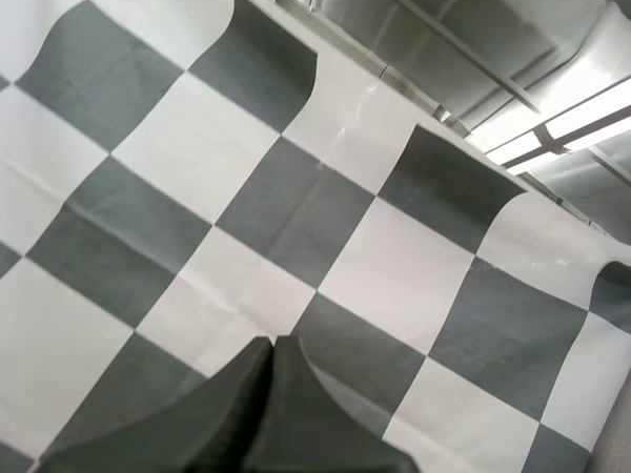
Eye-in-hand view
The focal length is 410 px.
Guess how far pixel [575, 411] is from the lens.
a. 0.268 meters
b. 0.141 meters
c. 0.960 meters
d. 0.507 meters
d
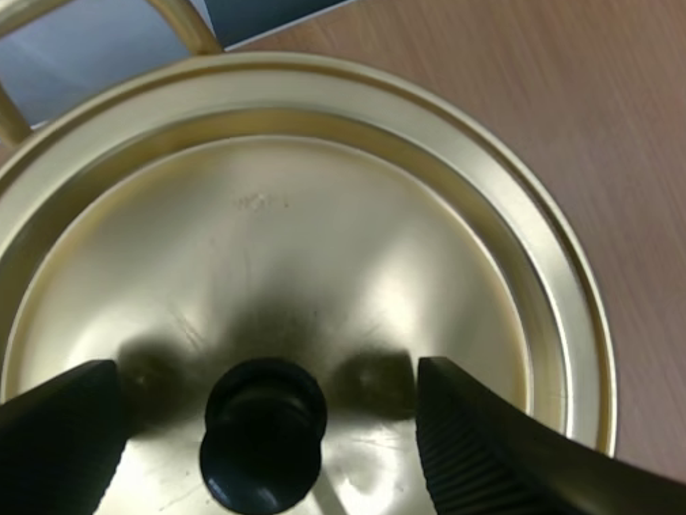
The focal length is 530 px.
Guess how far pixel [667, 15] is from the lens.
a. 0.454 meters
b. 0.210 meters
b
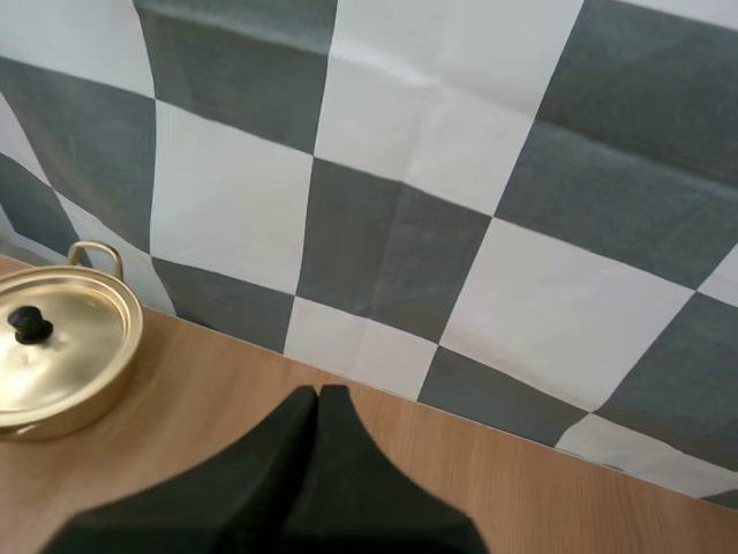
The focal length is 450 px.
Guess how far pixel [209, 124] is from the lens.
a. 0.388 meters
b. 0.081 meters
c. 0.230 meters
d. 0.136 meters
a
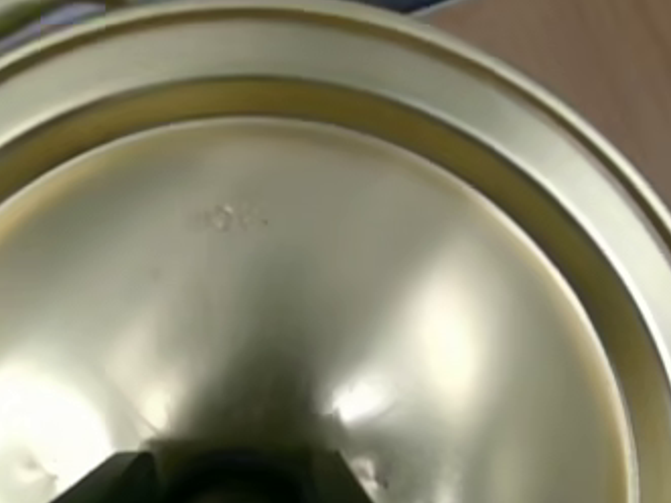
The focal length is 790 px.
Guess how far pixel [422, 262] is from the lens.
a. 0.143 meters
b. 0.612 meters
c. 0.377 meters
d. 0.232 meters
a
